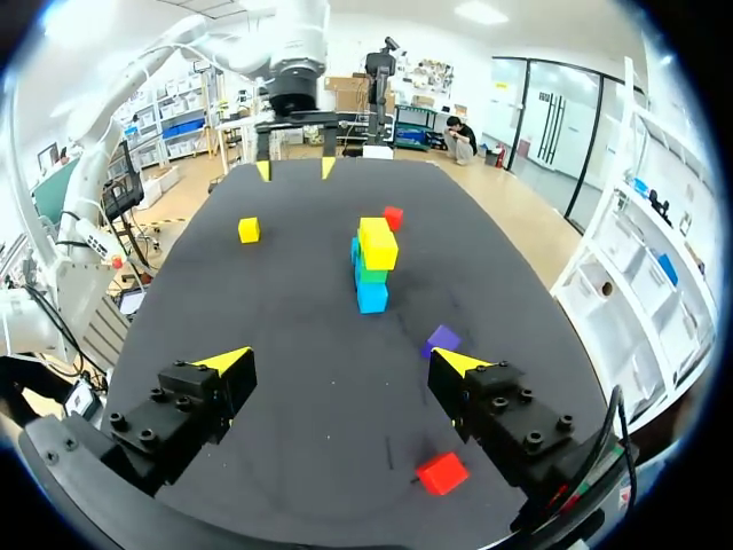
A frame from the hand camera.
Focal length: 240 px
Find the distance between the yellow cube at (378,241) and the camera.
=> About 0.251 meters
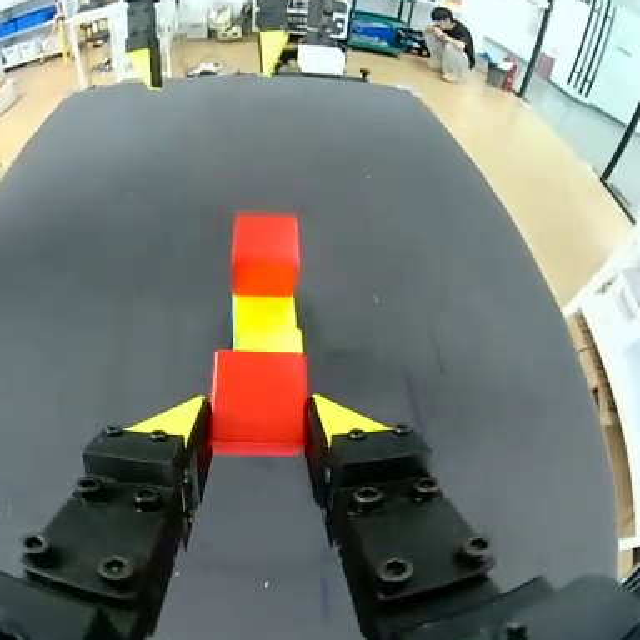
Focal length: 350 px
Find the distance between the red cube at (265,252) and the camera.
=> About 0.158 meters
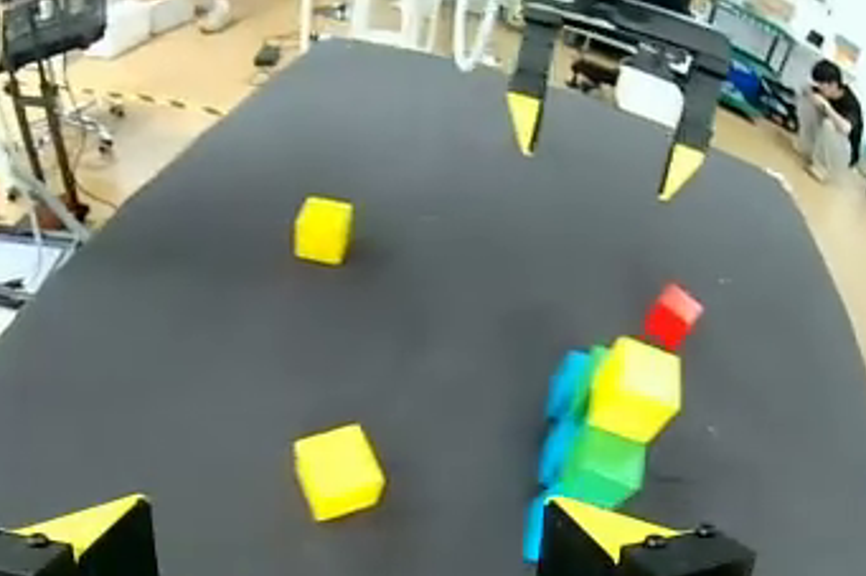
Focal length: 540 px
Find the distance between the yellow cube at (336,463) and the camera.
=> About 0.229 meters
